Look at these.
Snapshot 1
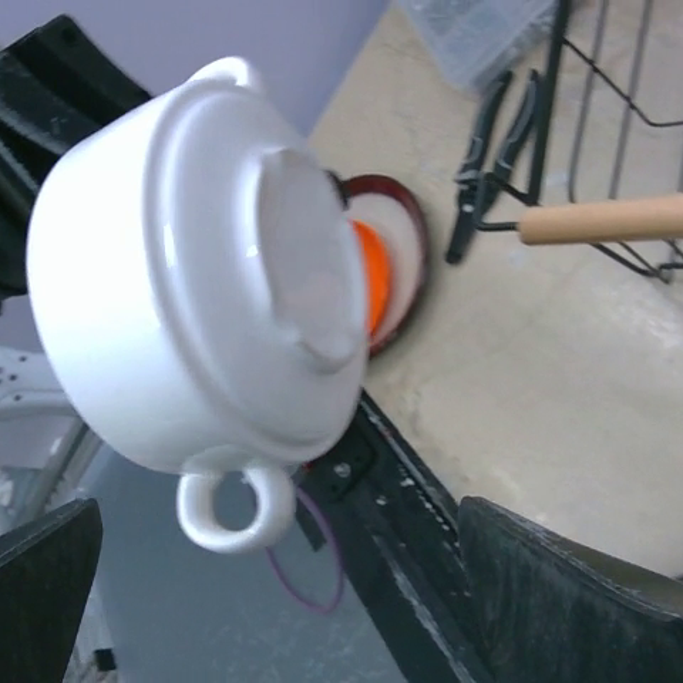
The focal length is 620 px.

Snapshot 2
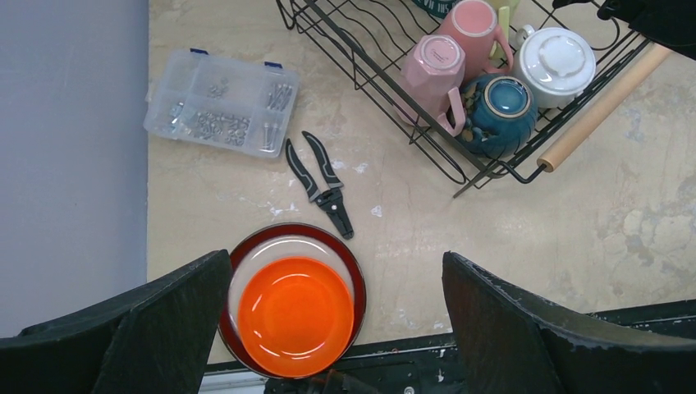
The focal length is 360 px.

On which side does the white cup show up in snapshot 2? right
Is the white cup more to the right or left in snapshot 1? left
